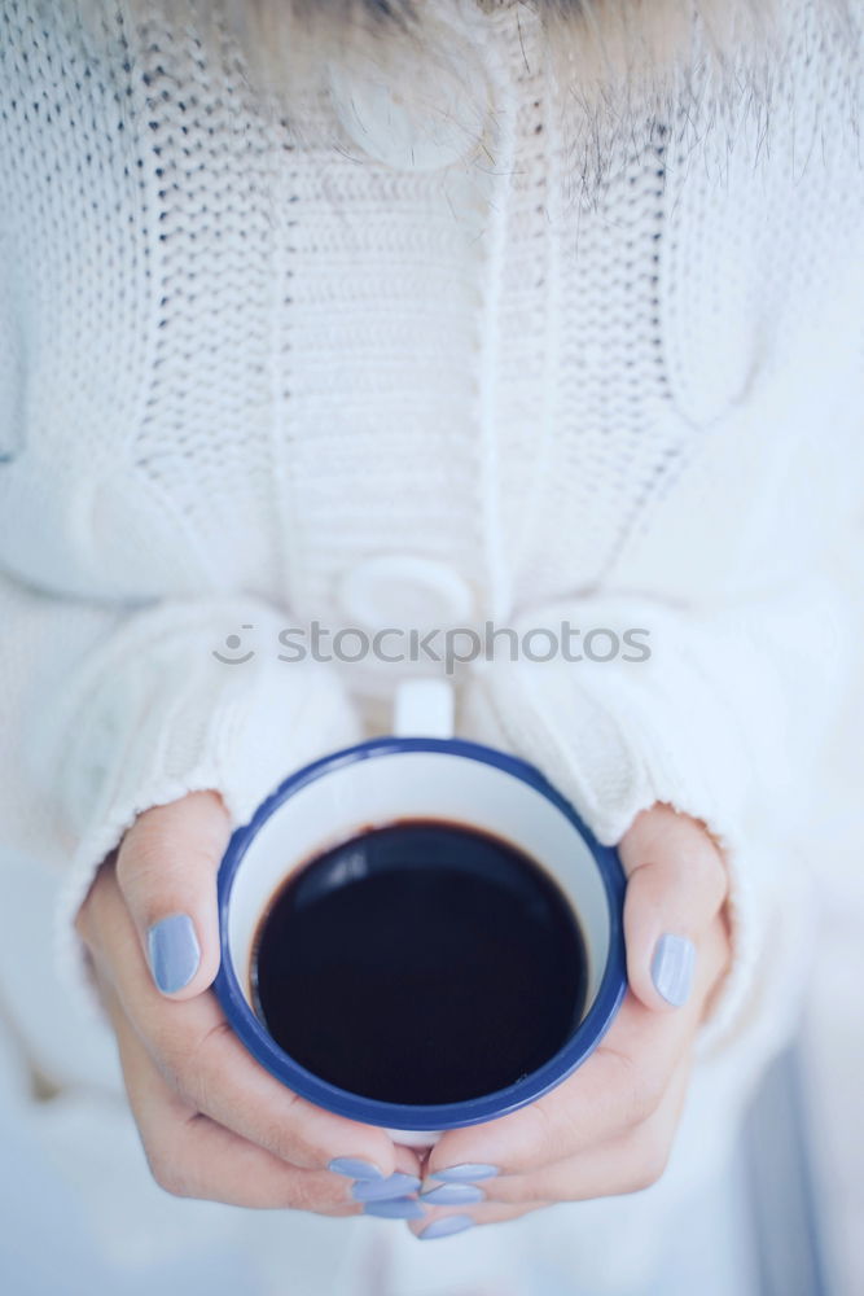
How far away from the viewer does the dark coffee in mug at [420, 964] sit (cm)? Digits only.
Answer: 29
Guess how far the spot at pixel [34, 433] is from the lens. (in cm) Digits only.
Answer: 32
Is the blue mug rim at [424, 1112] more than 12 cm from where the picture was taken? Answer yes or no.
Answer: yes
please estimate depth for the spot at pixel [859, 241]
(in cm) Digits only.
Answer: 30
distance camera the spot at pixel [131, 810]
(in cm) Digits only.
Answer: 29
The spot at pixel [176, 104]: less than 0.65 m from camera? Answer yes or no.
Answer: yes
